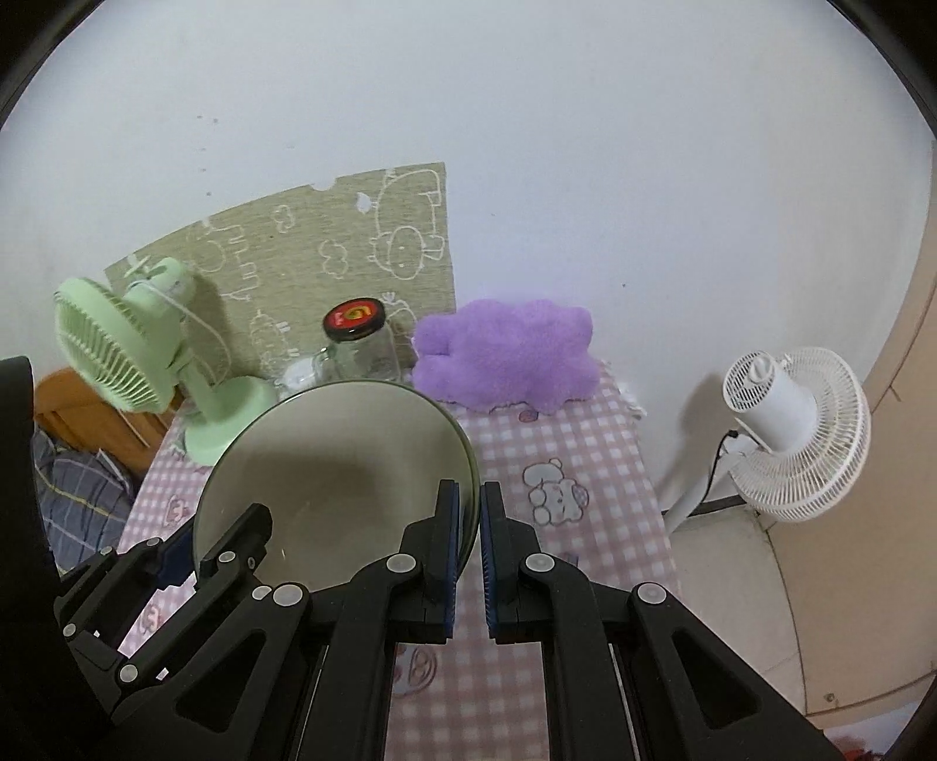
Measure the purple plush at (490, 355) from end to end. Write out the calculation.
Physical span ≈ 21.4 cm
Edge pixels: (418, 355), (590, 357)
Span in pixels = √((590 - 418)² + (357 - 355)²) = 172 px
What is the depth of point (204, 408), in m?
0.42
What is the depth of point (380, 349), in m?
0.39
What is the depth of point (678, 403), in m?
0.60
